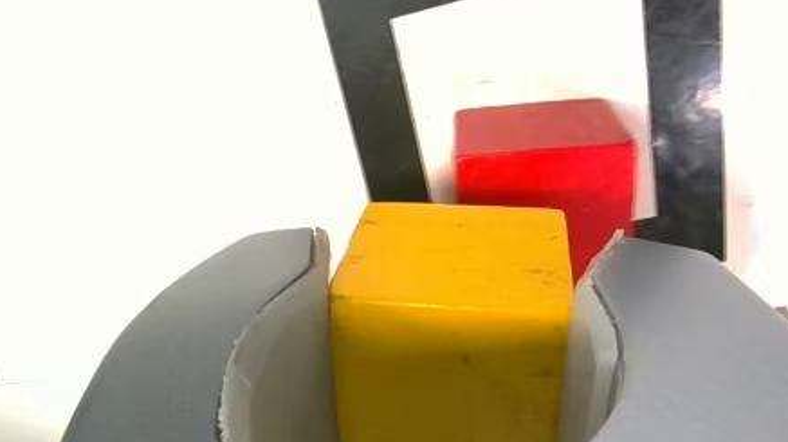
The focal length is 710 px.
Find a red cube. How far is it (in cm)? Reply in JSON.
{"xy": [547, 172], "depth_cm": 16.0}
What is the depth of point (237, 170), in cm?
21.2
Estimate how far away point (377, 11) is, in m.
0.184
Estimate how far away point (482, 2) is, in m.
0.179
